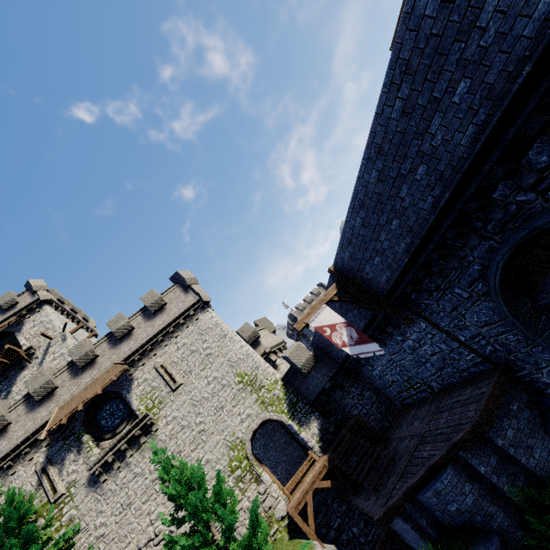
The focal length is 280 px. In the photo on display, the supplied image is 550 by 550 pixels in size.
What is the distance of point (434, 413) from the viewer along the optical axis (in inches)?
471

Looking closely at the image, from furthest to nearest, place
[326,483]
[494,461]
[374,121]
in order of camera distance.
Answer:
1. [326,483]
2. [494,461]
3. [374,121]

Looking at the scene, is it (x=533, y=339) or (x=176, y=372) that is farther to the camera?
(x=176, y=372)

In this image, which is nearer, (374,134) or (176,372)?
(374,134)

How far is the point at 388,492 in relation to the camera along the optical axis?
10.6 metres

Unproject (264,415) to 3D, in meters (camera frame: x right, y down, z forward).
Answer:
(-0.72, 9.40, 18.39)

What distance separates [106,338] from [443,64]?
24.4 m

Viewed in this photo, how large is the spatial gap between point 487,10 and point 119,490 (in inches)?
963

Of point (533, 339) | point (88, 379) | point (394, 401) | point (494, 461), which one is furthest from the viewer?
point (88, 379)

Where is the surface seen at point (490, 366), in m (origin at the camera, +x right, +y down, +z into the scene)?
(7.95, 3.38, 10.16)

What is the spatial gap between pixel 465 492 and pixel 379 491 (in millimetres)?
4136

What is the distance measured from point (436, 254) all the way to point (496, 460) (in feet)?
22.1

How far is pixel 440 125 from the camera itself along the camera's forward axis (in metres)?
6.15

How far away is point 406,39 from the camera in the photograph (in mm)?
5641

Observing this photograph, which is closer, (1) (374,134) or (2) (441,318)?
(1) (374,134)

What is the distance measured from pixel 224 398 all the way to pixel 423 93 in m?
19.4

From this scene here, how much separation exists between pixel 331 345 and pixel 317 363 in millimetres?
2119

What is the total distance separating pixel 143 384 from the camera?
64.5 feet

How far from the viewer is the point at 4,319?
28.1m

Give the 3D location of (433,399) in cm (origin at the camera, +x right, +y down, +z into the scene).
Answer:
(772, 604, 1338)

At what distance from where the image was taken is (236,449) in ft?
57.2

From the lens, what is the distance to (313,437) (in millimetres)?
17734

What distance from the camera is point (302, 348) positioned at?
1920 centimetres
